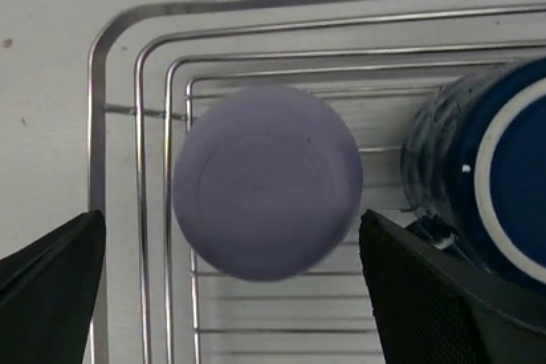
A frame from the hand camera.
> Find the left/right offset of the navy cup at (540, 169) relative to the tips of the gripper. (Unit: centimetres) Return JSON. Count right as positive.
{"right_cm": 10}
